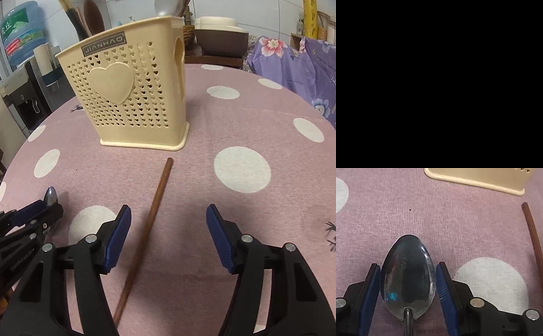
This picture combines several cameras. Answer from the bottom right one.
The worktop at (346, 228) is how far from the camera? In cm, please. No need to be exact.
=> 15 cm.
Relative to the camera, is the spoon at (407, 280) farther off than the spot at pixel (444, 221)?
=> No.
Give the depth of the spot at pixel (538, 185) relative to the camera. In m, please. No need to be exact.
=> 0.25 m.
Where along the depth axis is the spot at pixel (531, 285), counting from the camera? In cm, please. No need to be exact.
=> 16 cm.
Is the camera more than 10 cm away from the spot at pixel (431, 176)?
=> Yes.
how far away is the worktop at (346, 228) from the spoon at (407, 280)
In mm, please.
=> 78 mm.
